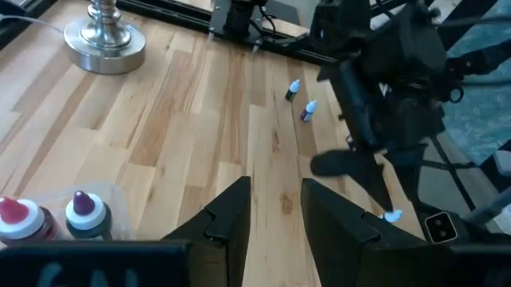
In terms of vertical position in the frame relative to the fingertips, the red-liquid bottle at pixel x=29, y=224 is further down.
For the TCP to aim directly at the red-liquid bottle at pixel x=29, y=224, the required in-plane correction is 7.5 inches left and 2.8 inches down.
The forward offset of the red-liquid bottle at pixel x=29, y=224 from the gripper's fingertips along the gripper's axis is 2.8 inches.
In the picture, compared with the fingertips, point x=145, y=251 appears lower.
